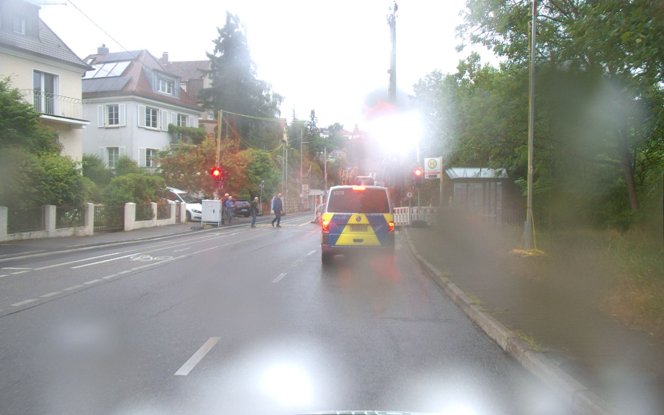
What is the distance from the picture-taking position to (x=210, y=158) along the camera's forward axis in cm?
3576

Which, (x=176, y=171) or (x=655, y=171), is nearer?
(x=655, y=171)

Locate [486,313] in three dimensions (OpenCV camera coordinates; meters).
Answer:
(1.89, 1.32, 7.09)

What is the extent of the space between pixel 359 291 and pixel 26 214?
13.4m

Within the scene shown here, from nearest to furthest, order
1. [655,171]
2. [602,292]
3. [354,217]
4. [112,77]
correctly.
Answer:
[602,292], [655,171], [354,217], [112,77]

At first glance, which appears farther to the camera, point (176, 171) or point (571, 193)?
point (176, 171)

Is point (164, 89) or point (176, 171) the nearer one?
point (176, 171)

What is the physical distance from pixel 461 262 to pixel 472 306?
547cm

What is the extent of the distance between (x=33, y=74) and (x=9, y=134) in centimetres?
887

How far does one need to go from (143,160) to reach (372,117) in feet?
67.9

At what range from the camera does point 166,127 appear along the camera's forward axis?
44.7 meters

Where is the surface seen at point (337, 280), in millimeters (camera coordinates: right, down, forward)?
(5, 1431, 10929)

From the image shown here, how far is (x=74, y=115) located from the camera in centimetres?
3070

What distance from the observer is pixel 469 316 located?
7685mm

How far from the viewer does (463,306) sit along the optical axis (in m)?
8.27

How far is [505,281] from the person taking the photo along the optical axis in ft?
31.7

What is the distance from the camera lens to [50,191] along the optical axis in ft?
60.2

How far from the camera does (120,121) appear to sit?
136 ft

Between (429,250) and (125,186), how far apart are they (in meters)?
14.6

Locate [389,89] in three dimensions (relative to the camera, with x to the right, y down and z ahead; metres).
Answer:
(6.05, -12.73, 64.88)

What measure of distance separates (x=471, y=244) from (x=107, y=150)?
32.0 meters

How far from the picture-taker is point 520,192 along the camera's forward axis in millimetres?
29246

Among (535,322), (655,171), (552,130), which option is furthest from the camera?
(552,130)
